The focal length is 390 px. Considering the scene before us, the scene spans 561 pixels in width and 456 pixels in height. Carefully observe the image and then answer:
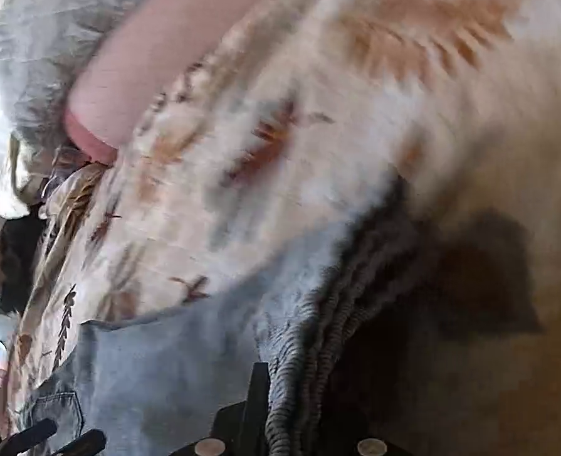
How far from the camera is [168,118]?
0.573 m

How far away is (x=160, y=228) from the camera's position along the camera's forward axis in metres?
0.413

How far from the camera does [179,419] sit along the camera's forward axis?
9.10 inches

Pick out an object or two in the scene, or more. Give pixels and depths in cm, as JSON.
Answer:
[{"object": "pants", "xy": [309, 331], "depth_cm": 10.8}]

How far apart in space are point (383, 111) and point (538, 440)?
0.206 meters

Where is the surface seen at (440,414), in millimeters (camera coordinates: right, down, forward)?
(64, 72, 130)

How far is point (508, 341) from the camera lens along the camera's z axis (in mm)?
124

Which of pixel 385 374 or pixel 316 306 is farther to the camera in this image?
pixel 385 374

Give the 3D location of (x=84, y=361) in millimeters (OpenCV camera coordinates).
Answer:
(-231, 150, 387)

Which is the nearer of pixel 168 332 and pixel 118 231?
pixel 168 332

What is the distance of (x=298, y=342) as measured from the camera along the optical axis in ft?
0.344

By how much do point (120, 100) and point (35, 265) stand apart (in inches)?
21.61

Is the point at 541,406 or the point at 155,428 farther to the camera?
the point at 155,428

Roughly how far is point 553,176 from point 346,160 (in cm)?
13.1

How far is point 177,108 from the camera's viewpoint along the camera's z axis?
1.863 ft

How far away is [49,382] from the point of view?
16.58 inches

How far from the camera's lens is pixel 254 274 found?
24.8 centimetres

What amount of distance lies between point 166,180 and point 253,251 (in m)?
0.225
